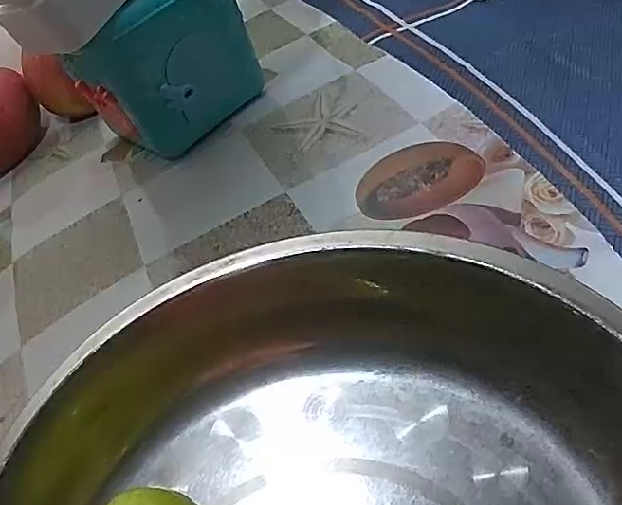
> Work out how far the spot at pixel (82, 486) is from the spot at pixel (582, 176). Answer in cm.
The distance separating the spot at pixel (82, 486) and the spot at pixel (582, 176) is roughly 21.7 cm.
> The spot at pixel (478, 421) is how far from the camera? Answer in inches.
The spot at pixel (478, 421) appears at a camera distance of 6.3 in.
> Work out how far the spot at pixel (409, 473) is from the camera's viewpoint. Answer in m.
The camera sees the spot at pixel (409, 473) at a depth of 0.157 m.
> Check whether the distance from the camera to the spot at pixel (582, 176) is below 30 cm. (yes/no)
yes
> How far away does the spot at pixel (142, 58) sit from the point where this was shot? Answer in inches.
The z-distance from the camera to the spot at pixel (142, 58) is 9.6 in.
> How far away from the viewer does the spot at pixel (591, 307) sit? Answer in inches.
The spot at pixel (591, 307) appears at a camera distance of 5.5 in.
